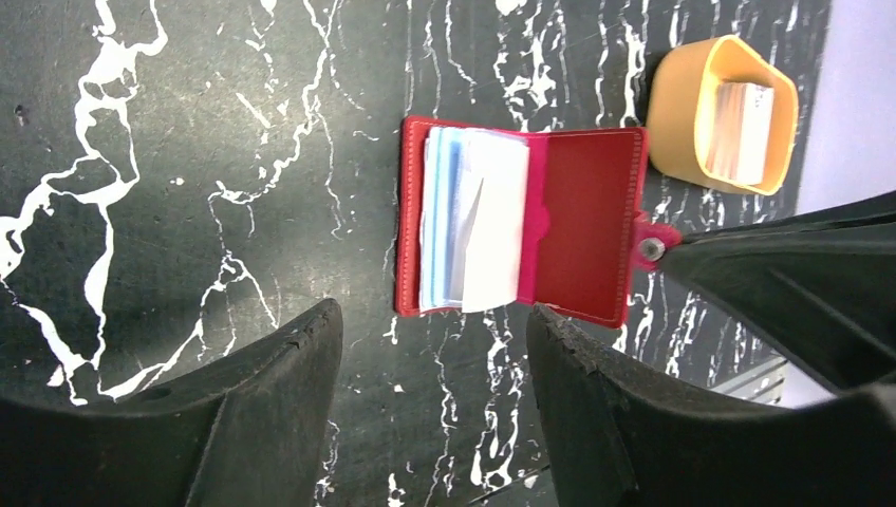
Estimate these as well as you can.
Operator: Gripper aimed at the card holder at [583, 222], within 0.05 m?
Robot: No.
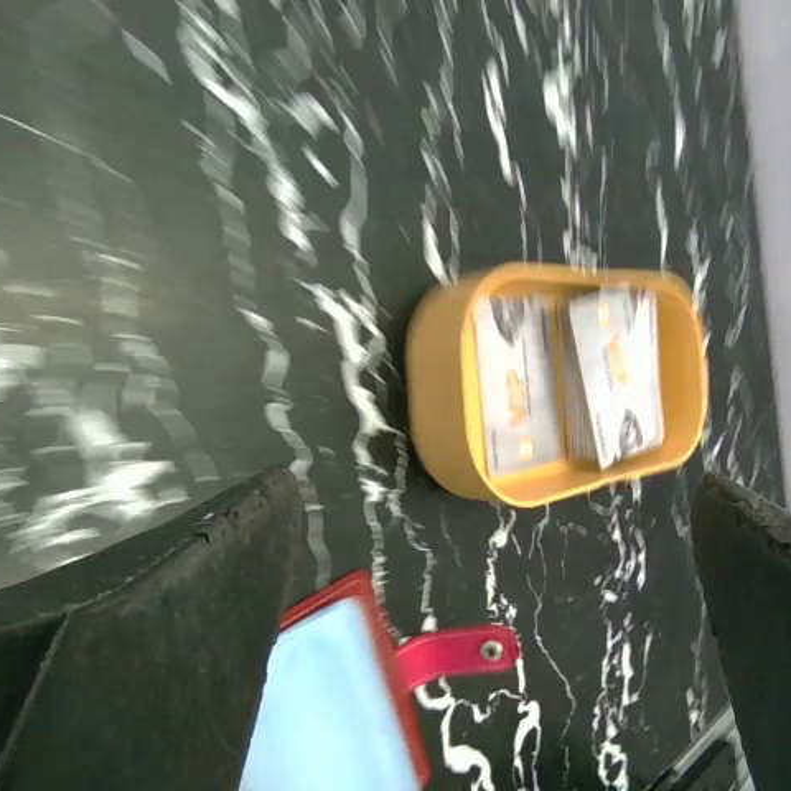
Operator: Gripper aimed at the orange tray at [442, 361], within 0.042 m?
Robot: No.
